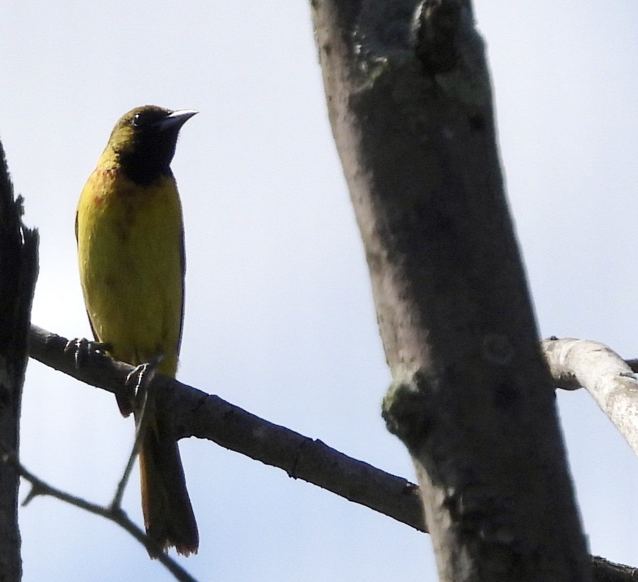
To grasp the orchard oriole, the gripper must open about 34 millimetres.
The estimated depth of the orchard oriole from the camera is 523 millimetres.
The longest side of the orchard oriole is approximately 155 millimetres.
